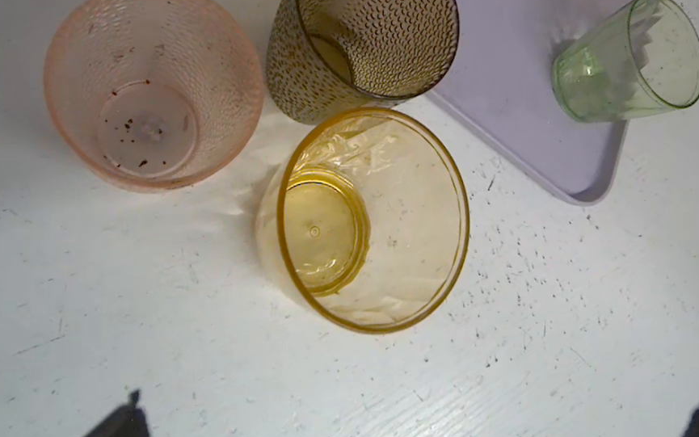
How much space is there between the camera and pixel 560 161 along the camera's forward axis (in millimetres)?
372

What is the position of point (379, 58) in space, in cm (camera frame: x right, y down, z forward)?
(1.7, -8.4, 29.4)

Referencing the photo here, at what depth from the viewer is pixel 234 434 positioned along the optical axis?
284 mm

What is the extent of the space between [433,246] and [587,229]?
18.3cm

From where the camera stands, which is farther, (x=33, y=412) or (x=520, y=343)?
(x=520, y=343)

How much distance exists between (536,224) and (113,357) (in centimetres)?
25.3

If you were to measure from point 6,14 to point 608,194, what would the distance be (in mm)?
381

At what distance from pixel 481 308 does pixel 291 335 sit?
11.8 cm

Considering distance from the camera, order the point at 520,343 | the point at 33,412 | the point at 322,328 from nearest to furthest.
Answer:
the point at 33,412 < the point at 322,328 < the point at 520,343

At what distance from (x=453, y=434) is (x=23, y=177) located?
0.818 feet

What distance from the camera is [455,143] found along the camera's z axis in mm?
344

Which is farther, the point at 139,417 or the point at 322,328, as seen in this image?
the point at 322,328

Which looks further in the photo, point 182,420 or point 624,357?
point 624,357

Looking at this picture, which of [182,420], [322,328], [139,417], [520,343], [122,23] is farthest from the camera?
[520,343]

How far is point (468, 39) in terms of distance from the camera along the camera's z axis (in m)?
0.35

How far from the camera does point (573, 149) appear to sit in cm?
37.8

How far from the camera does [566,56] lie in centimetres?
36.2

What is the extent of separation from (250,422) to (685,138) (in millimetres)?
392

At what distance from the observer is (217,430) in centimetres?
28.2

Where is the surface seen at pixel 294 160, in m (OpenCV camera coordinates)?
(-0.019, -0.022, 0.207)

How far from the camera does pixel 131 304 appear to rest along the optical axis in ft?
0.89

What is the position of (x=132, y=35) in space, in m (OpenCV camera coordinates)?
(-0.093, -0.075, 0.240)

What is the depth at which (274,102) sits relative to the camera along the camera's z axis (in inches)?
11.91
